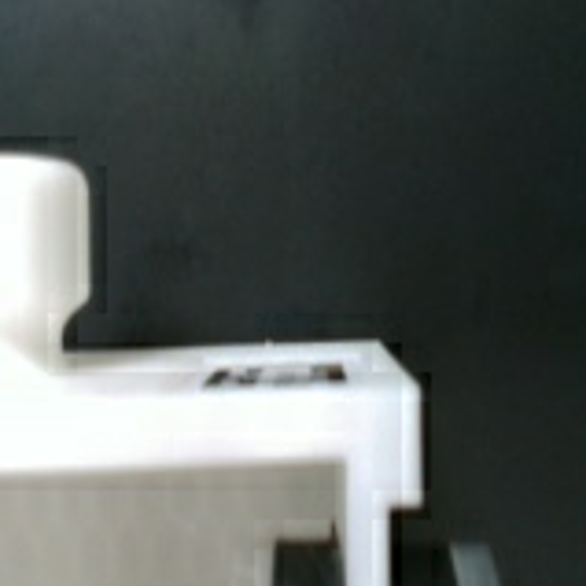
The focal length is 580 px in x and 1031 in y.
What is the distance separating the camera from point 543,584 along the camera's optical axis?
4.54 inches

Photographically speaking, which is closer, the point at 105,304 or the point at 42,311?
the point at 42,311

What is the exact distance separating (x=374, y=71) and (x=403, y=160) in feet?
0.037

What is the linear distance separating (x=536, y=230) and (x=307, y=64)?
4.9cm

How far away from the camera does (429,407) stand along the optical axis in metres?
0.115

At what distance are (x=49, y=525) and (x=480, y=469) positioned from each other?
0.285 feet

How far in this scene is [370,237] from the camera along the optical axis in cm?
11.5

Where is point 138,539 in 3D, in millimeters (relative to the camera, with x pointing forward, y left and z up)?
(120, 31, -28)

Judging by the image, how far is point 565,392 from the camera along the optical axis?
11.4 centimetres

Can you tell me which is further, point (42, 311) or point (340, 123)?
point (340, 123)

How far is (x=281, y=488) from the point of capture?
0.121 m

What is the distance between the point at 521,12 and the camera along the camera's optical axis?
0.112 metres

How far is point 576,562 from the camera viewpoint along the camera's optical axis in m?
0.115

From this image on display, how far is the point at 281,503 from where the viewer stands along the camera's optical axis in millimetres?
121

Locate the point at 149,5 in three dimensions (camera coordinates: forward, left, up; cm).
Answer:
(11.6, 2.8, 3.2)

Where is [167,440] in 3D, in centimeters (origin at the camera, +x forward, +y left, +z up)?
(7.6, 1.6, -1.1)

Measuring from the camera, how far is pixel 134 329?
0.118m

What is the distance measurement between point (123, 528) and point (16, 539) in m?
0.021

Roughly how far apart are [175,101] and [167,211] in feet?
0.041

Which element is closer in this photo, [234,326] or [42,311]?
[42,311]
